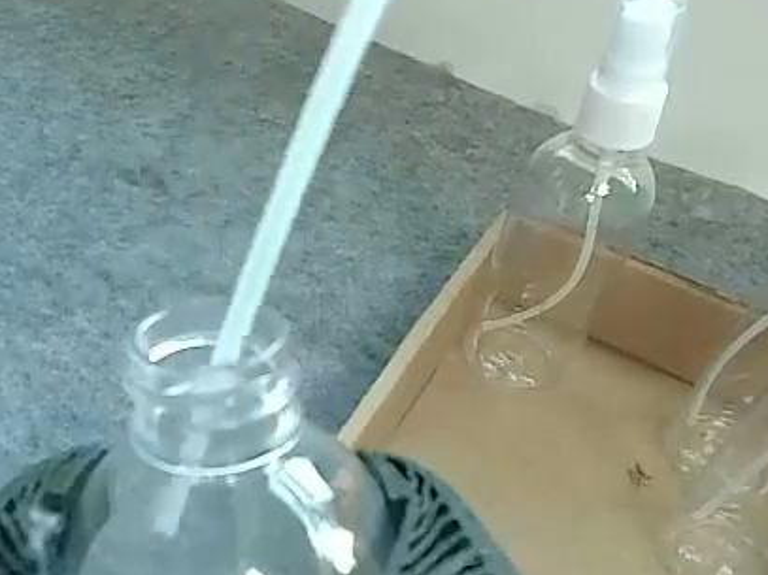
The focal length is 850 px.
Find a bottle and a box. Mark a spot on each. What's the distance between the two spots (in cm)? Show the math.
Bottle: at (582, 200), depth ≈ 26.7 cm
Box: at (565, 470), depth ≈ 29.2 cm
Difference in the image plane ≈ 8.9 cm
Depth difference = 29.2 - 26.7 = 2.5 cm
Straight-line distance = √(difference in the image plane² + depth difference²) = √(8.9² + 2.5²) = 9.2 cm
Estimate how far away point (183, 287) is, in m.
0.339
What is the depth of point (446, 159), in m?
0.428
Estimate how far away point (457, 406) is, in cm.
30.6
